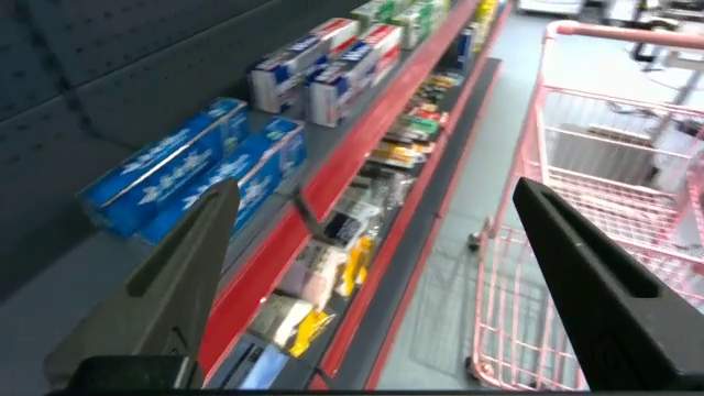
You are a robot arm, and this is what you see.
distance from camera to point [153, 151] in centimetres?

34.1 centimeters

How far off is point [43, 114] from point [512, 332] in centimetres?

131.4 centimeters

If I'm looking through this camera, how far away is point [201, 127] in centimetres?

36.9 centimeters

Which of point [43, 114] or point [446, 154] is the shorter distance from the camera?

Point [43, 114]

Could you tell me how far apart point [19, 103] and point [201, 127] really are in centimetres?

21.3 centimeters

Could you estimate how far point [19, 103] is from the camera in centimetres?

39.1 centimeters

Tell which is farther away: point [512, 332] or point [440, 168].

Point [440, 168]

